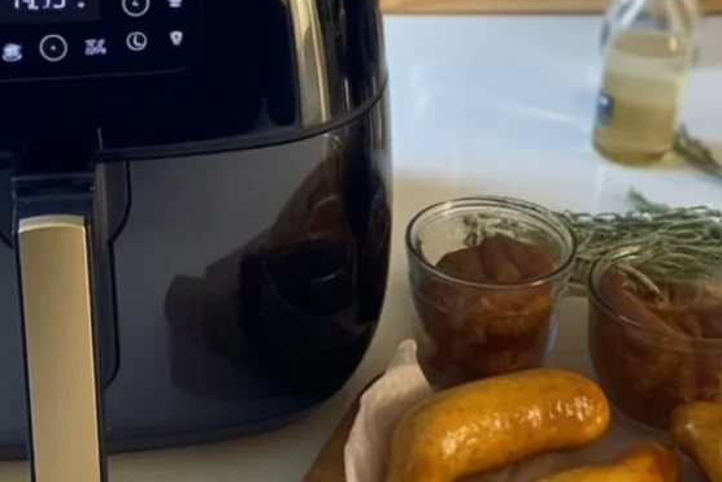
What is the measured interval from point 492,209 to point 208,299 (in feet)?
0.70

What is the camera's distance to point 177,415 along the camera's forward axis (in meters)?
0.61

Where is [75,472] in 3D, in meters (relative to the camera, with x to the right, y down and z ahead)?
(-0.11, 0.09, 0.48)

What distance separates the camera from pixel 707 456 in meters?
0.61

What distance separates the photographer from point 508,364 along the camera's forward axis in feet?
2.21

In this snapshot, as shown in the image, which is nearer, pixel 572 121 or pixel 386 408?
pixel 386 408

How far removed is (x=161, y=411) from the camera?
61 centimetres

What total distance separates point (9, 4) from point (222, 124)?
0.10 m

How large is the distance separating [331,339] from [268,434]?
0.08m

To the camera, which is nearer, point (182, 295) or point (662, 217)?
point (182, 295)

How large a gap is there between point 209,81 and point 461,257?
0.22 meters

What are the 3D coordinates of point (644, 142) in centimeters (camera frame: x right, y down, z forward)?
(20, -7, 92)

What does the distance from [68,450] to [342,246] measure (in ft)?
0.57

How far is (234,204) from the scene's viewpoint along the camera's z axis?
552mm

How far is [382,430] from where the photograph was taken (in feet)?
2.05

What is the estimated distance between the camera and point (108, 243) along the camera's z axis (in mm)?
545

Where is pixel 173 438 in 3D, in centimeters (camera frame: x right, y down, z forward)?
(-9, 10, 63)

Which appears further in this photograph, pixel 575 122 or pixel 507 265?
pixel 575 122

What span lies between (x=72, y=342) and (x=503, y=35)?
0.70 metres

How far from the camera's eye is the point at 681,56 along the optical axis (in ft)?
3.05

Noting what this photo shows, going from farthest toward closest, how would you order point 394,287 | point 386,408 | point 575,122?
point 575,122, point 394,287, point 386,408

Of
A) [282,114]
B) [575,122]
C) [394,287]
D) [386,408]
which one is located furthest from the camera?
[575,122]

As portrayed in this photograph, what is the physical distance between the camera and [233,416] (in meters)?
0.62
